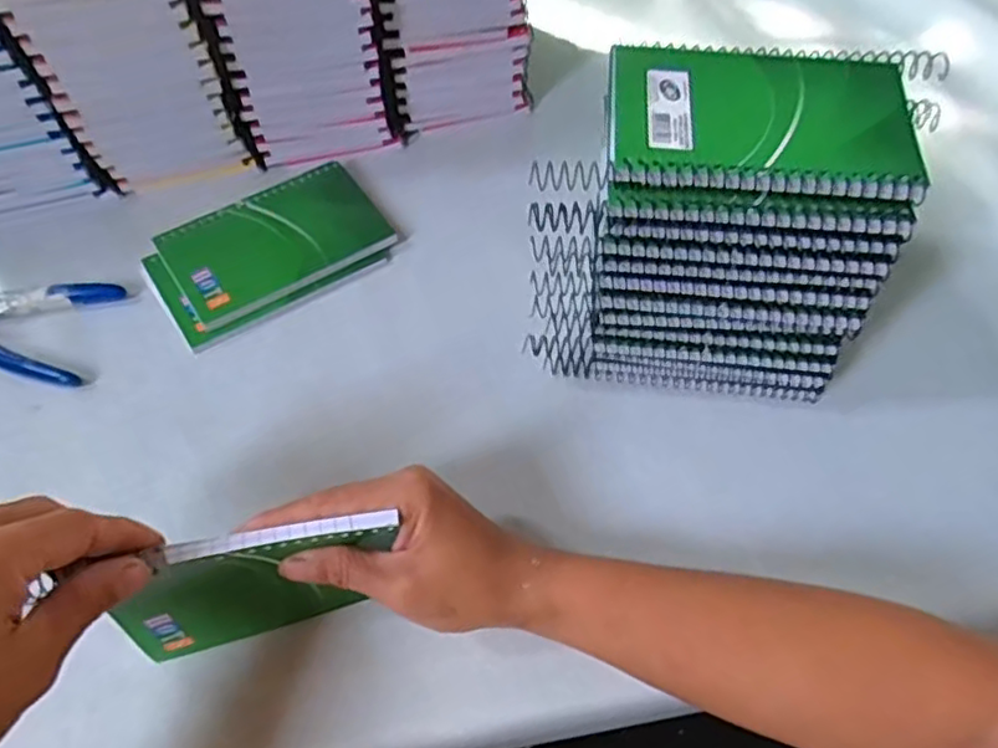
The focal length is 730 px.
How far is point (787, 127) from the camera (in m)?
0.31
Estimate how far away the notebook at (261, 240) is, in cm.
45.2
